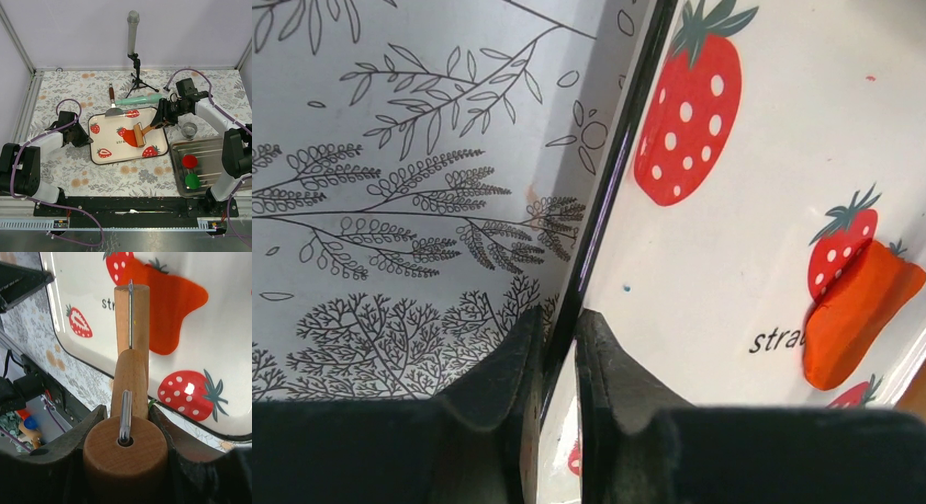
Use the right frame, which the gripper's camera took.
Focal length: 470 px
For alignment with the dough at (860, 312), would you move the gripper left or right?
Right
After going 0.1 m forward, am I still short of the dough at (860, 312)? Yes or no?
No
